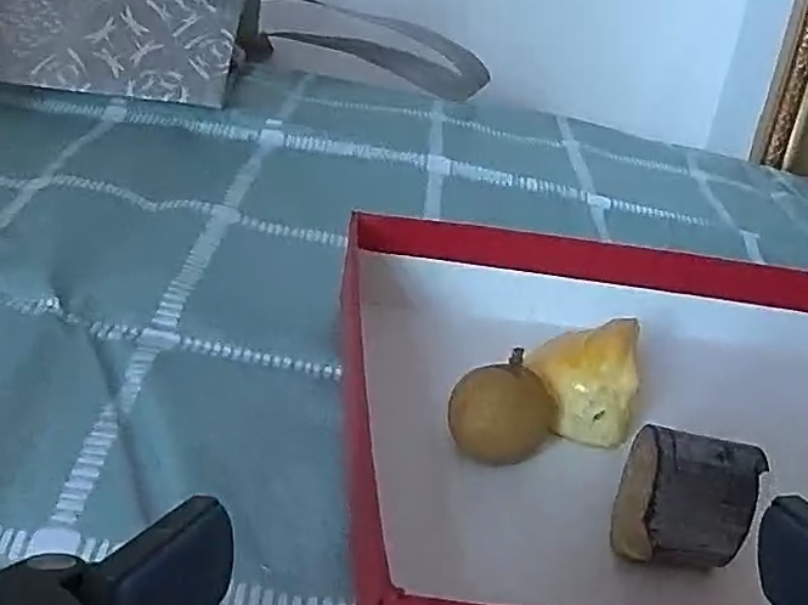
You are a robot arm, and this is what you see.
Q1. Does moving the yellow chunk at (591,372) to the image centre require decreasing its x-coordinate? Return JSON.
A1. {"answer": "yes"}

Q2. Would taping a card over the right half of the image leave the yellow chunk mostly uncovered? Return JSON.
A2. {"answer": "no"}

